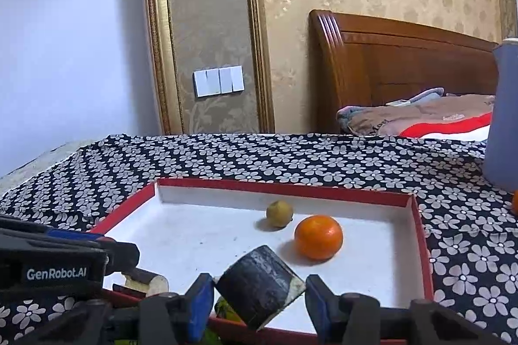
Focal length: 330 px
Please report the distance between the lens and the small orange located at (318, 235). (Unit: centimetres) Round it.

About 28 cm from the camera.

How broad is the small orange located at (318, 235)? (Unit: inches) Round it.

The small orange located at (318, 235): about 2 in.

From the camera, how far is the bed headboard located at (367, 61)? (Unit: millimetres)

Depth: 1244 mm.

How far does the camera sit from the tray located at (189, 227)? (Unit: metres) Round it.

Looks like 0.37 m.

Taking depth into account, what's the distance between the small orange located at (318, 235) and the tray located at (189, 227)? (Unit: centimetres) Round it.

Close to 16 cm.

